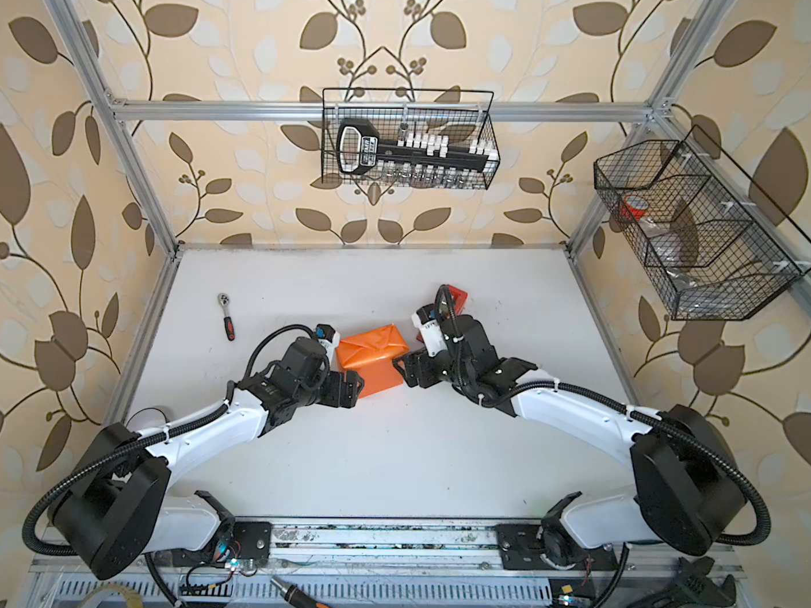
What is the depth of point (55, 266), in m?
0.79
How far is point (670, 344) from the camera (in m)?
0.91
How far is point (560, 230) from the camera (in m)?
1.22
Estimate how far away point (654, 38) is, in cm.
83.3
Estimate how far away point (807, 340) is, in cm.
63.3
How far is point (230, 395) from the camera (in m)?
0.58
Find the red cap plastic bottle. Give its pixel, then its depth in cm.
(669, 244), 80.3 cm
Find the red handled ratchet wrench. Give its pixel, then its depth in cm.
(224, 299), 108.8 cm
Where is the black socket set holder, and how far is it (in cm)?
(359, 146), 85.2 cm
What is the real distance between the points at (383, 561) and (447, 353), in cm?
38.7
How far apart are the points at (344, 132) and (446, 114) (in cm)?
25.1
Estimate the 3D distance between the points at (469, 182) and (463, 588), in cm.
76.1
